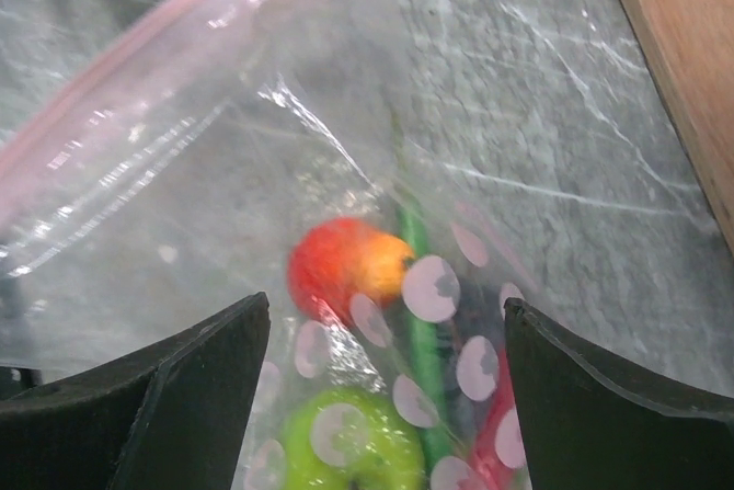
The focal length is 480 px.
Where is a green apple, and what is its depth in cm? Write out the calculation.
Pixel: (350, 460)
Opposite edges: (285, 451), (421, 451)
Size in pixels = 421 - 285 = 136 px
Physical size ~ 6.0 cm
Distance = focal length * physical size / size in pixels = 480 * 6.0 / 136 = 21.2 cm
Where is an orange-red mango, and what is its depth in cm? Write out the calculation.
Pixel: (344, 269)
Opposite edges: (321, 321), (370, 223)
Size in pixels = sqrt((370 - 321)**2 + (321 - 223)**2) = 110 px
Physical size ~ 5.3 cm
Distance = focal length * physical size / size in pixels = 480 * 5.3 / 110 = 23.1 cm
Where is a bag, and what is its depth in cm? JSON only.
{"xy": [256, 186], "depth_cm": 27.0}
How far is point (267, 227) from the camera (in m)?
0.272
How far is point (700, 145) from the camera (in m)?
0.327
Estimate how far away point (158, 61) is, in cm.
15.5
